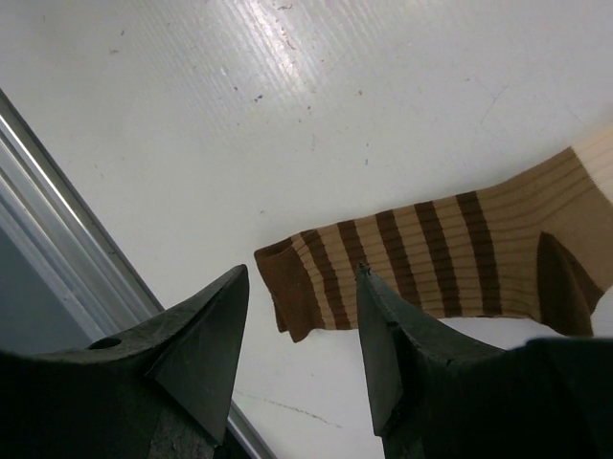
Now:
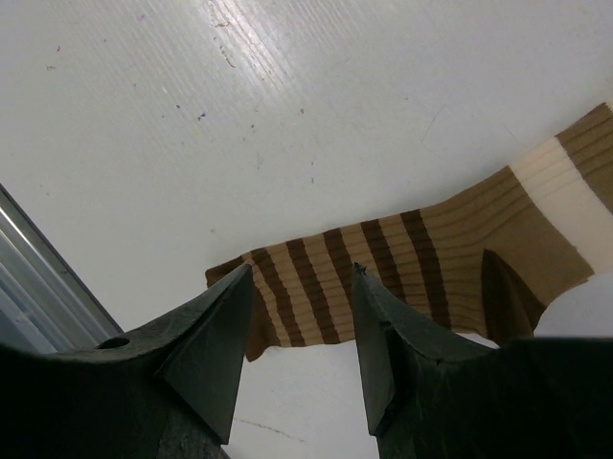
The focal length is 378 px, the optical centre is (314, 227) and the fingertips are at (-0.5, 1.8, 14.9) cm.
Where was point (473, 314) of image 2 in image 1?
[527, 297]
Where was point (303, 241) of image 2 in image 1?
[354, 222]
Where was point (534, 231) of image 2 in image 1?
[595, 214]
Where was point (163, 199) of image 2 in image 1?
[215, 180]
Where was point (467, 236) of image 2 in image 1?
[525, 218]
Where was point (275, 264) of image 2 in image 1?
[325, 245]
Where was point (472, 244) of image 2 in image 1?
[529, 226]
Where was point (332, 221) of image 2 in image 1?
[385, 202]
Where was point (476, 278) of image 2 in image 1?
[531, 261]
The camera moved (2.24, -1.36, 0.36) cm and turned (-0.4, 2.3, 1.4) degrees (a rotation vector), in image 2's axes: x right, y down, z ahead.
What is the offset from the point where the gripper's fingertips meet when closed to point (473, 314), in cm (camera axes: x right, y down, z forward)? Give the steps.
Same point in image 1: (527, 297)
Lens distortion: small
Corrected for the turn = (527, 297) rotated by (0.4, -2.3, -1.4) degrees = (509, 288)
Parallax in x = 509 - 473 = 36 px
Pixels from centre = 509 - 314 = 195 px
Depth = (focal length * move right - pixels from centre * move ahead) / parallax = (378 * 2.24 - 195 * 0.36) / 36 = (846.72 - 70.2) / 36 = 776.52 / 36 = 21.6 cm
Right of the camera = (x - centre x) * depth / focal length = (473 - 314) * 21.6 / 378 = 9.1 cm
Down from the camera = (y - centre y) * depth / focal length = (314 - 227) * 21.6 / 378 = 5.0 cm
Offset = (right, down, depth) - fingertips = (9.1, 5.0, 21.6) - (-0.5, 1.8, 14.9) = (9.6, 3.2, 6.7) cm
Between the fingers? no
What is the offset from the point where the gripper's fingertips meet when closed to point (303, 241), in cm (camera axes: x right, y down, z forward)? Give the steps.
Same point in image 1: (354, 222)
Lens distortion: small
Corrected for the turn = (354, 222) rotated by (0.4, -2.3, -1.4) degrees = (339, 219)
Parallax in x = 339 - 303 = 36 px
Pixels from centre = 339 - 314 = 25 px
Depth = (focal length * move right - pixels from centre * move ahead) / parallax = (378 * 2.24 - 25 * 0.36) / 36 = (846.72 - 9) / 36 = 837.72 / 36 = 23.3 cm
Right of the camera = (x - centre x) * depth / focal length = (303 - 314) * 23.3 / 378 = -0.7 cm
Down from the camera = (y - centre y) * depth / focal length = (241 - 227) * 23.3 / 378 = 0.9 cm
Offset = (right, down, depth) - fingertips = (-0.7, 0.9, 23.3) - (-0.5, 1.8, 14.9) = (-0.2, -0.9, 8.4) cm
Between the fingers? no
